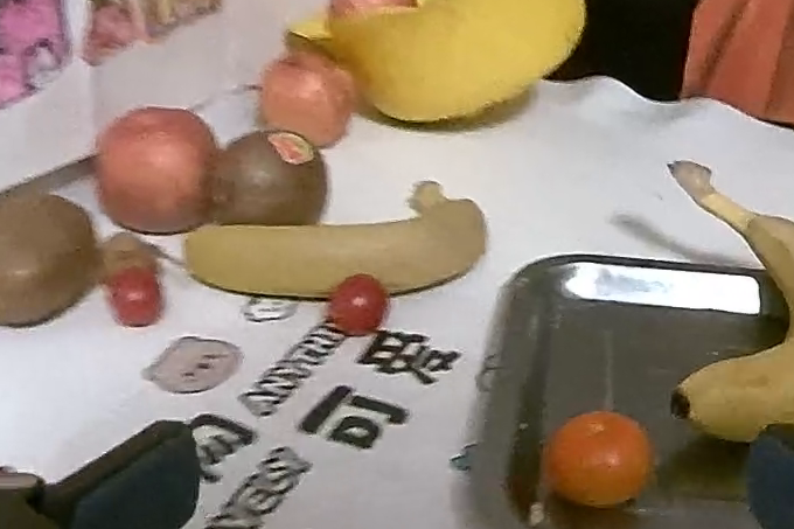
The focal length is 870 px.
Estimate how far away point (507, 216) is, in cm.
48.0
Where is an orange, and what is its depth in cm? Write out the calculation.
Position in the image: (598, 461)
Edges: (542, 459), (653, 459)
Size in pixels = 653 - 542 = 111 px
Actual size: about 3.5 cm
Distance = focal length * actual size / size in pixels = 870 * 3.5 / 111 = 27.4 cm
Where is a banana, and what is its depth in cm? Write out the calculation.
Position in the image: (437, 245)
Edges: (200, 281), (485, 223)
Size in pixels = sqrt((485 - 200)^2 + (281 - 223)^2) = 291 px
Actual size: about 13.7 cm
Distance = focal length * actual size / size in pixels = 870 * 13.7 / 291 = 41.0 cm
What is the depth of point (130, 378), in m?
0.311
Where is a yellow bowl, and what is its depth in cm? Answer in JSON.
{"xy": [495, 19], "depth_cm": 52.6}
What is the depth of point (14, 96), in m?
0.367
